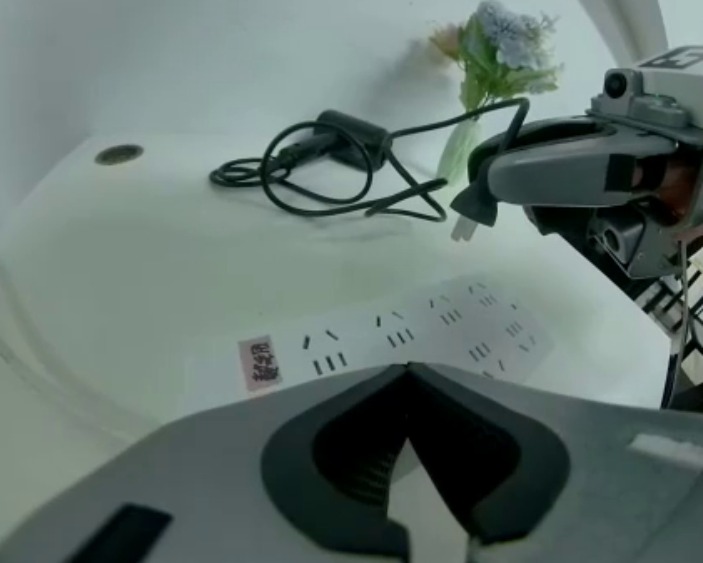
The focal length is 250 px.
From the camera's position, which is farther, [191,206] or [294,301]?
[191,206]

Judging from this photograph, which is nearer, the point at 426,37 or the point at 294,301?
the point at 294,301

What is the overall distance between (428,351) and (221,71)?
1.520ft

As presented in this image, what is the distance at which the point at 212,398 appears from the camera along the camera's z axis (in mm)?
109

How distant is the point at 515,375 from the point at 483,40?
0.407 metres

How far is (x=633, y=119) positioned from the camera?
0.071 metres

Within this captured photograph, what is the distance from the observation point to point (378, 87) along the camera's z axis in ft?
1.245

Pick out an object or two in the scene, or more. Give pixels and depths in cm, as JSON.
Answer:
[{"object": "black plug", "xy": [468, 209], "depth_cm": 12.3}]

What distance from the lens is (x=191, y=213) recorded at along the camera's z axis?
0.232m

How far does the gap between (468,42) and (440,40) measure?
6.4cm

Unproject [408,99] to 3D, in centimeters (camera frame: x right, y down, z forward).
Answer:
(9.9, -35.9, 40.8)

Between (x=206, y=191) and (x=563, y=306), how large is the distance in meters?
0.438

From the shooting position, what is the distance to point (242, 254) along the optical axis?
212mm

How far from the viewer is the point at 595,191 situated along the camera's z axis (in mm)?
79

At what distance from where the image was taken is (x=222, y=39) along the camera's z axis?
0.864ft

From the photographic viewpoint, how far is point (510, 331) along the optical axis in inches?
6.27

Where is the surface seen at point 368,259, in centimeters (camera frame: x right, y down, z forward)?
(1.5, -2.0, 23.8)

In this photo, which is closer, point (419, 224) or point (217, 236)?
point (217, 236)
